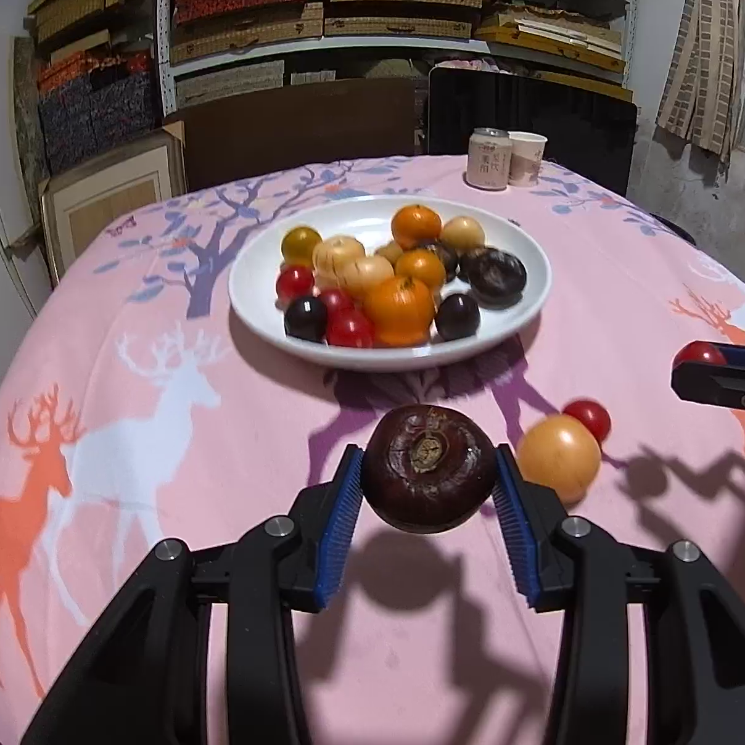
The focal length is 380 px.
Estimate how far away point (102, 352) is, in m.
0.23
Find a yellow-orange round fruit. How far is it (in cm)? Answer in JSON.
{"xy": [412, 224], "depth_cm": 32.7}
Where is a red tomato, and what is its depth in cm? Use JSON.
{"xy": [591, 413], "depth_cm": 19.7}
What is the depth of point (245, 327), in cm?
26.8
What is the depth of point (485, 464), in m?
0.11
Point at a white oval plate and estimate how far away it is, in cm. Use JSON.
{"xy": [364, 218], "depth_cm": 37.7}
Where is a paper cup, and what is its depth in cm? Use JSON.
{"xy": [529, 146], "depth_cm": 50.3}
